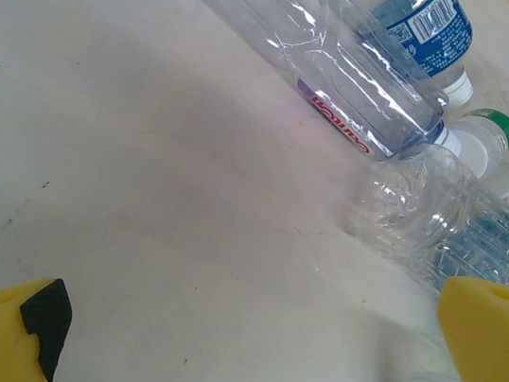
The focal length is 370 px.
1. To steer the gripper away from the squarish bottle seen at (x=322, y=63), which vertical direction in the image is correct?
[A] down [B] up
A
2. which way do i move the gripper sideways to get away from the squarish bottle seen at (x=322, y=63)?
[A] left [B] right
A
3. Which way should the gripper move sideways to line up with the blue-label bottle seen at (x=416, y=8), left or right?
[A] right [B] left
A
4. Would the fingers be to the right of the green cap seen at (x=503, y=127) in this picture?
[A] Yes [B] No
B
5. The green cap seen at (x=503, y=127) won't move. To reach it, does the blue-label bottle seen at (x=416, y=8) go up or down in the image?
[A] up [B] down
B
